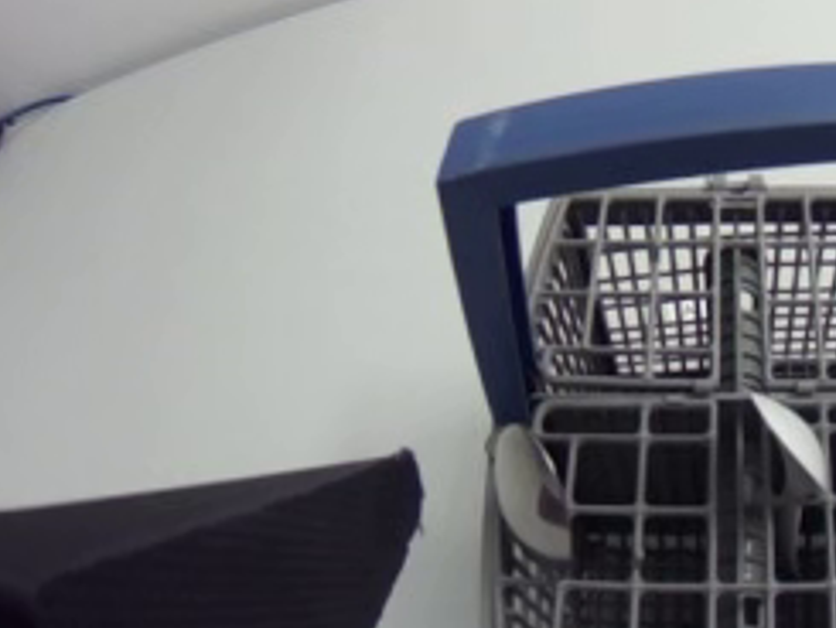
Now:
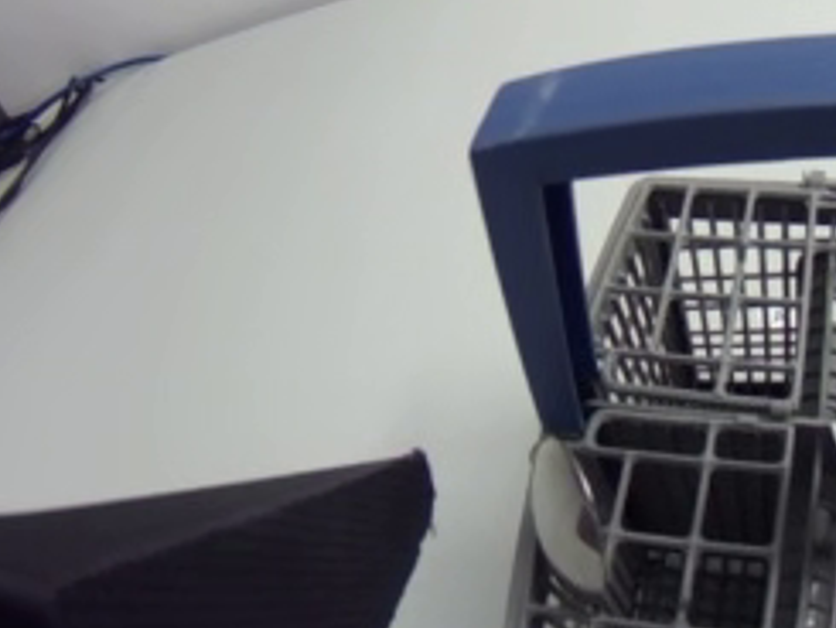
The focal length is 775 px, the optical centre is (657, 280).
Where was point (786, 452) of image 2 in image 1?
[711, 424]
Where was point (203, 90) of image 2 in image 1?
[121, 124]
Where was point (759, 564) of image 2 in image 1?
[697, 523]
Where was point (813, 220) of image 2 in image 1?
[717, 219]
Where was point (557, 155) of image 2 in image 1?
[510, 182]
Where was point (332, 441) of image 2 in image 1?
[283, 458]
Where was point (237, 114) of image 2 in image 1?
[158, 146]
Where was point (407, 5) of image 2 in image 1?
[317, 30]
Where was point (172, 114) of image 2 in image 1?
[93, 150]
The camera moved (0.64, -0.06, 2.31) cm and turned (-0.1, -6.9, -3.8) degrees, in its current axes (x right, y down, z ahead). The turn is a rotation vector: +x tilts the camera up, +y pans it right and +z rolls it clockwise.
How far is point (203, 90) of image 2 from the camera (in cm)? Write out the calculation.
Match in image 1: (121, 124)
Lens distortion: too large to triangulate
Depth: about 53.1 cm
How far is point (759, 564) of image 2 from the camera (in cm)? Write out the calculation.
Match in image 1: (697, 523)
Lens distortion: too large to triangulate
Depth: about 15.9 cm
